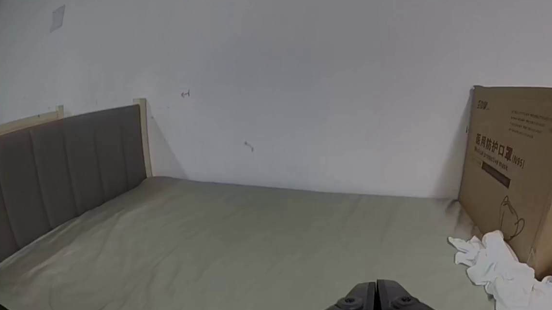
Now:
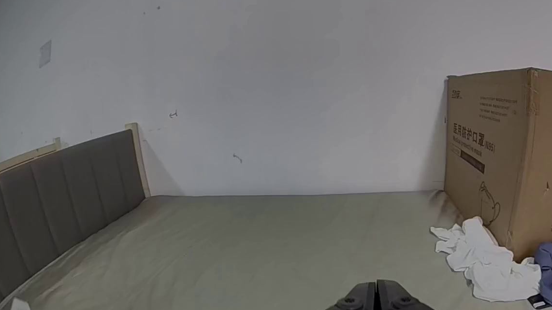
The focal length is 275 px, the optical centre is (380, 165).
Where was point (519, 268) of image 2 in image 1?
[541, 286]
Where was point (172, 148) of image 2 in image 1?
[181, 129]
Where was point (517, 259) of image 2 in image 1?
[538, 276]
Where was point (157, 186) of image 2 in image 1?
[160, 166]
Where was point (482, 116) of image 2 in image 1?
[512, 130]
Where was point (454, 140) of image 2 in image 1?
[475, 151]
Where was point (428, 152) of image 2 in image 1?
[446, 160]
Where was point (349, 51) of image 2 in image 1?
[378, 49]
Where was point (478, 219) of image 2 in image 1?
[499, 234]
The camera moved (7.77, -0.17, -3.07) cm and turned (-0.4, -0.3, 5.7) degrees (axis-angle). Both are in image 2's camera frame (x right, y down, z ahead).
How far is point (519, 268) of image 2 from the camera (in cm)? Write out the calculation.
Match in image 1: (541, 286)
Lens distortion: too large to triangulate
Estimated depth ≈ 56.4 cm
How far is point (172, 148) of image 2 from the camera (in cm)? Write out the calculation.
Match in image 1: (181, 129)
Lens distortion: too large to triangulate
Estimated depth ≈ 109.4 cm
